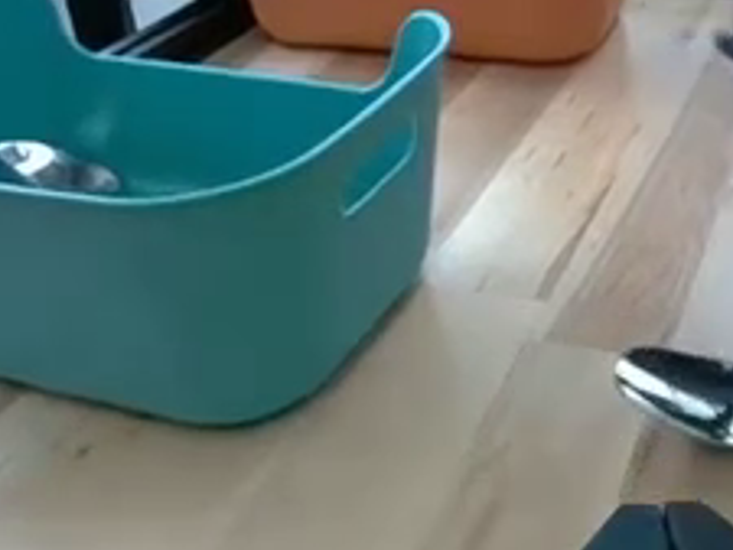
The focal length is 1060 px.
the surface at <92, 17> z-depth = 60.8 centimetres
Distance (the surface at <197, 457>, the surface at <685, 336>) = 14.8 centimetres
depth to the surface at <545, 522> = 25.6 centimetres
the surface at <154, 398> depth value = 29.9 centimetres
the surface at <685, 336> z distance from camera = 31.6 centimetres
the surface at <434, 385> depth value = 31.0 centimetres
